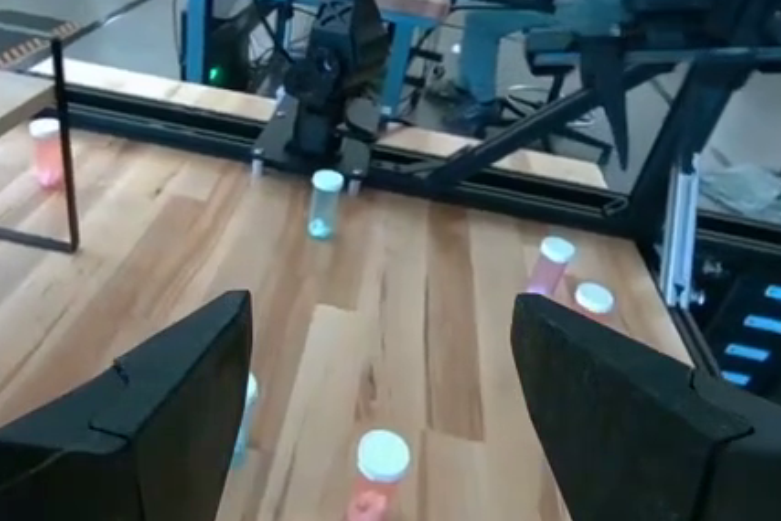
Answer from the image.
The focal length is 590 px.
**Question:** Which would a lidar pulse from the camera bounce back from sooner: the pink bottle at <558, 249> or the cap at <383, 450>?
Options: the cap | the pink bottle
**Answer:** the cap

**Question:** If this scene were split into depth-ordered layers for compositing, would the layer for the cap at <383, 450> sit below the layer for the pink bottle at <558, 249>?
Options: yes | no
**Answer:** no

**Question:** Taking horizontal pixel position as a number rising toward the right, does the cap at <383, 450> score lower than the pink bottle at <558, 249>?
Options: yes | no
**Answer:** yes

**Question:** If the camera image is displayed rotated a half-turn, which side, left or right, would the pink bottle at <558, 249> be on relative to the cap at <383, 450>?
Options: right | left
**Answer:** left

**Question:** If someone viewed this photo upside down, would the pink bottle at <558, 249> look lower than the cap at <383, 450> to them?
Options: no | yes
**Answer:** yes

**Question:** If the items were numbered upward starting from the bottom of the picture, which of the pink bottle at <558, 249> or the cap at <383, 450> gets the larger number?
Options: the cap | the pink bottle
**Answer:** the pink bottle

